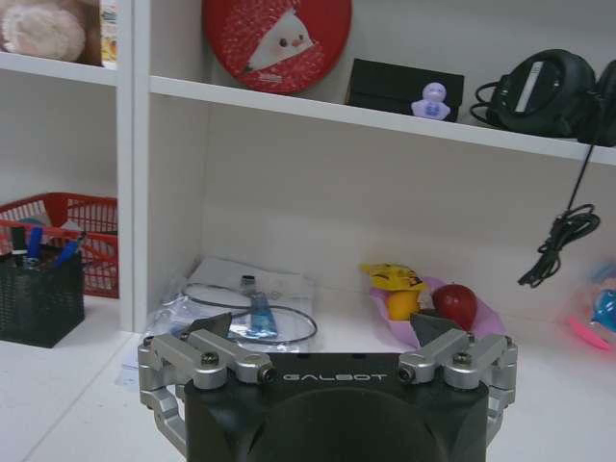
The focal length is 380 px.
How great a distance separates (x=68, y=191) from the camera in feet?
2.374

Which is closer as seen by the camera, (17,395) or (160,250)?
(17,395)

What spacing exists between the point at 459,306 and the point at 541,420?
0.620 feet

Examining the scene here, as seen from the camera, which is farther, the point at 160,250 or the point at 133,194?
the point at 160,250

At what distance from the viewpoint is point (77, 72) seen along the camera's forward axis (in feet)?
1.388

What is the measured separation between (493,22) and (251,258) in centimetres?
58.0

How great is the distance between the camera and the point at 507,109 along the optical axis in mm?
470

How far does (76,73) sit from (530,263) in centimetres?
79.3

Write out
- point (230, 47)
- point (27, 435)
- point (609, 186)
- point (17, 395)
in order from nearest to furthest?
point (27, 435) < point (17, 395) < point (230, 47) < point (609, 186)

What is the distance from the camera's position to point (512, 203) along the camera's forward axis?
2.247 ft

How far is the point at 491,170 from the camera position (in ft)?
2.191

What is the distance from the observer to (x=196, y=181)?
65.4 centimetres

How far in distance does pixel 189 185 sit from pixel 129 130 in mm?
181

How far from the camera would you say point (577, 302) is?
2.404ft

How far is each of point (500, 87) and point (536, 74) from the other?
0.171ft

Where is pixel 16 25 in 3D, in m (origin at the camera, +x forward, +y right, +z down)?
(0.444, -0.339, -0.247)

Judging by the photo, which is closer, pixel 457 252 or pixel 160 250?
pixel 160 250

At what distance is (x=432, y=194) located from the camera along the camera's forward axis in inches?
27.05

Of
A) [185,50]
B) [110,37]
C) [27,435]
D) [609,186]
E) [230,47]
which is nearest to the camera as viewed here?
[27,435]

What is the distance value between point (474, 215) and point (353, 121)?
0.387 metres

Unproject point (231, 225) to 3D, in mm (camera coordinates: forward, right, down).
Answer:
(730, -139, -15)

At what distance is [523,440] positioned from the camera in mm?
454

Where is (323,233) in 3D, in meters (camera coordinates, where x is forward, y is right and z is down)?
(0.723, 0.039, 0.000)
